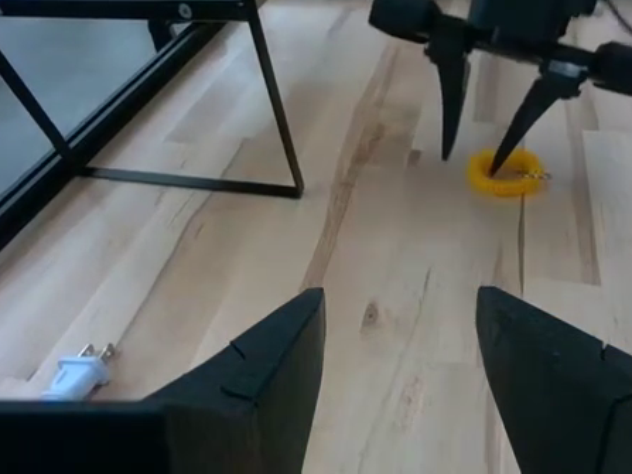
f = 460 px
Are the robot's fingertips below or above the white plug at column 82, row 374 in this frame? above
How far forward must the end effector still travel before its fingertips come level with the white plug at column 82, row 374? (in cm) 9.7 cm
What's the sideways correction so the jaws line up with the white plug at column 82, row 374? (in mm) left 155 mm
